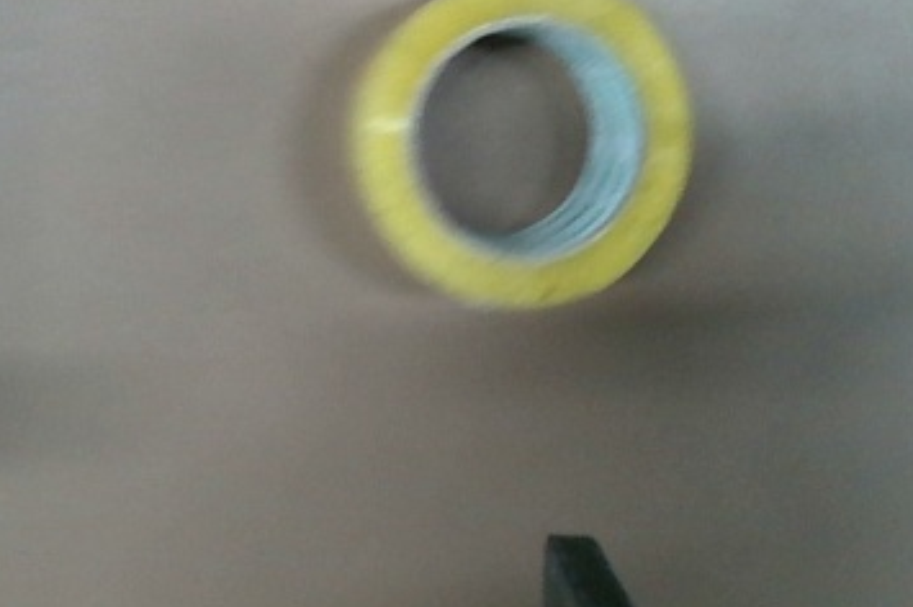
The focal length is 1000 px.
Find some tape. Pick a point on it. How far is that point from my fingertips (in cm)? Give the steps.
Where the fingertips would meet: at (251, 588), depth ≈ 16.4 cm
Tape: at (618, 60), depth ≈ 34.3 cm
Forward = object depth - fingertip depth = 34.3 - 16.4 = 17.9 cm
Right of the fingertips ≈ 11.5 cm
Down from the fingertips ≈ -11.4 cm
Total distance = √(forward² + right² + down²) = √(17.9² + 11.5² + (-11.4)²) = 24.1 cm
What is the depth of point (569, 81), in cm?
36.9
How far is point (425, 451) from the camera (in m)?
0.38
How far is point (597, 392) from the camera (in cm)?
38.1
